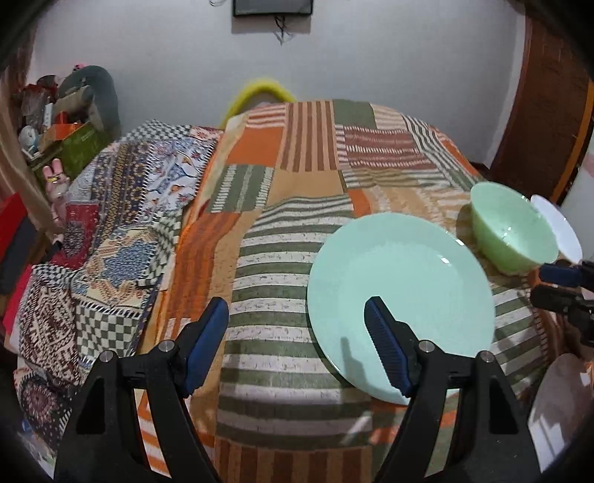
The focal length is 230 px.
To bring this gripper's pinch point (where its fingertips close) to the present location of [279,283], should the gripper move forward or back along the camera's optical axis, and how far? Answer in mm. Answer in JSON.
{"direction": "forward", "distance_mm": 65}

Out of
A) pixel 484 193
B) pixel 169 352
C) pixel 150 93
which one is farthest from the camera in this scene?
pixel 150 93

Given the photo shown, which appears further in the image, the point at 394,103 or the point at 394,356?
the point at 394,103

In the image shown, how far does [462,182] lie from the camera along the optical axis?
33.8 cm

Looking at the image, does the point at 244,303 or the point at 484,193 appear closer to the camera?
the point at 244,303

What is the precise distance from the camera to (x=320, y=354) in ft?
0.51

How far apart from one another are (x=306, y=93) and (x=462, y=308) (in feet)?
4.38

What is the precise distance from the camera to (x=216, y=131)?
0.64 metres

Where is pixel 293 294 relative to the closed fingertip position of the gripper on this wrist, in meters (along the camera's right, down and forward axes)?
(-0.003, 0.011, 0.058)

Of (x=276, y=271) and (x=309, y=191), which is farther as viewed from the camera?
(x=309, y=191)

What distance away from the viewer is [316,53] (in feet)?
3.10

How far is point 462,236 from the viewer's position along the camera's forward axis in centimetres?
22.1

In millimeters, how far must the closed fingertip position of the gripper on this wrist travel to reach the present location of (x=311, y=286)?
48

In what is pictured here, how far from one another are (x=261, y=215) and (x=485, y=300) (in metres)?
0.28

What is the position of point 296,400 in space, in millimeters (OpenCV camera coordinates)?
(-1, 112, 132)

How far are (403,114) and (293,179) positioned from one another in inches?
16.86

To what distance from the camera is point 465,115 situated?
1279mm

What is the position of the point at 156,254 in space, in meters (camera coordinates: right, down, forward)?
(-0.255, 0.026, 0.356)

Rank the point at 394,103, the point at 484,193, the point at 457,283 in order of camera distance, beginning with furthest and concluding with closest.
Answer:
the point at 394,103 > the point at 484,193 > the point at 457,283

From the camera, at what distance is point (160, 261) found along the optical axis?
31.7 centimetres

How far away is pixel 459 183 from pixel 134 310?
23.95 inches

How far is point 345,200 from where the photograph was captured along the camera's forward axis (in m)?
0.28

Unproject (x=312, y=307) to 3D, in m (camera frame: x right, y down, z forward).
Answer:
(0.011, 0.050, 0.166)

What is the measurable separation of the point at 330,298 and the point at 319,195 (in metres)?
0.19

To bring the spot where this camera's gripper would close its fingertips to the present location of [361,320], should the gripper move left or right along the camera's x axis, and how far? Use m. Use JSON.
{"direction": "right", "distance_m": 0.052}

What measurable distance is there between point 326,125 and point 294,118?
0.09 metres

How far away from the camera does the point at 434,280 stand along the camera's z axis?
191mm
